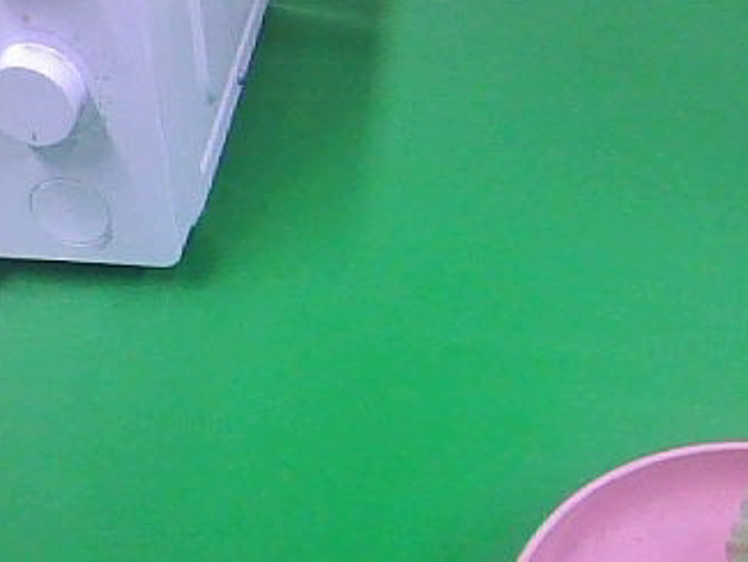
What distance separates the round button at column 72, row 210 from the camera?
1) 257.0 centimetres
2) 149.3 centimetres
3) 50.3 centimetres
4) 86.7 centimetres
3
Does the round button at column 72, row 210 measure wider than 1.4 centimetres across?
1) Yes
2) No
1
